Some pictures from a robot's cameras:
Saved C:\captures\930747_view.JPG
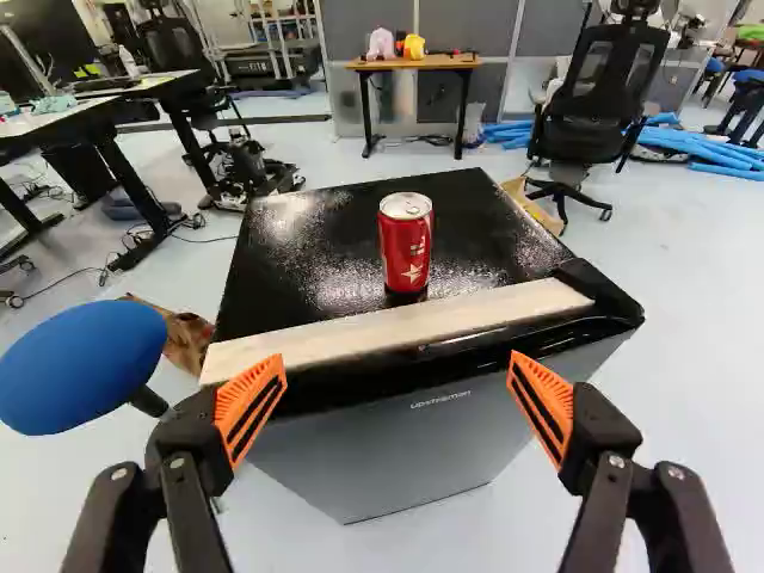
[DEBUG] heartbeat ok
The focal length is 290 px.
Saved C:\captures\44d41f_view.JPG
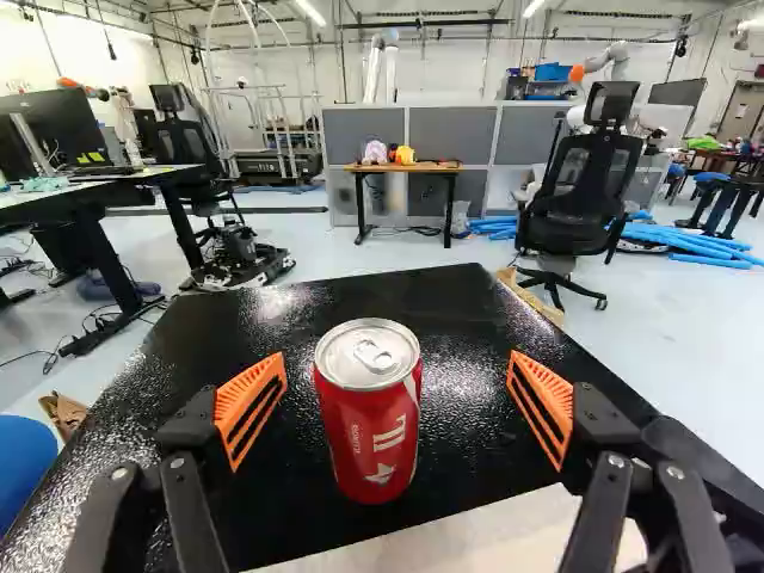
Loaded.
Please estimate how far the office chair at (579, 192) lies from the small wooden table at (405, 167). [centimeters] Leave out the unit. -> 132.9
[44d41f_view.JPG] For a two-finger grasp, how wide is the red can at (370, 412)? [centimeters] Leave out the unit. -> 5.1
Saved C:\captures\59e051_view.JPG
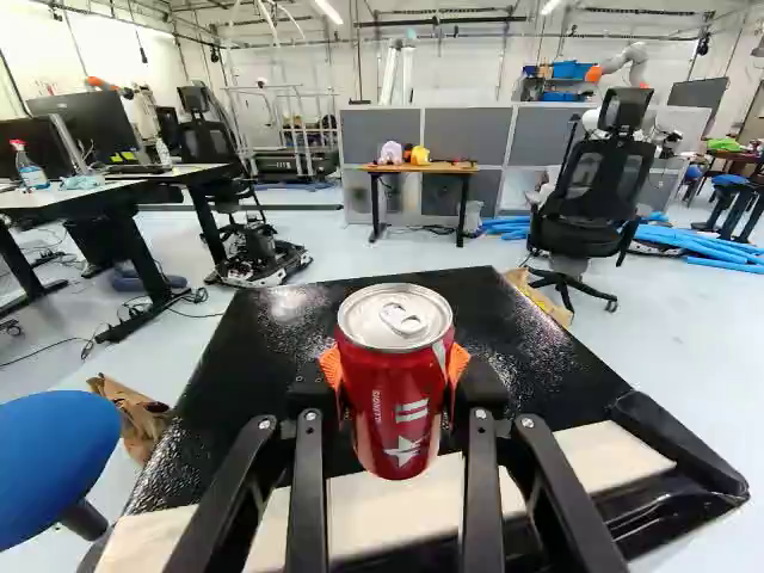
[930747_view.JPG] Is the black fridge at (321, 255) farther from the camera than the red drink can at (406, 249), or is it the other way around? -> black fridge
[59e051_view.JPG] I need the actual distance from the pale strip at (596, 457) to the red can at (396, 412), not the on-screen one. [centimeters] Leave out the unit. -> 21.0
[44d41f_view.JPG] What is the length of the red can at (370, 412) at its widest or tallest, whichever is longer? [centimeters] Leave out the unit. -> 11.2
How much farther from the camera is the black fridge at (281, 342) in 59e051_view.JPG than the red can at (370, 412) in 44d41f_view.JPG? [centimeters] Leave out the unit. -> 22.6
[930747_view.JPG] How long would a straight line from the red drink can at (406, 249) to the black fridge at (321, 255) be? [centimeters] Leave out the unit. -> 15.4
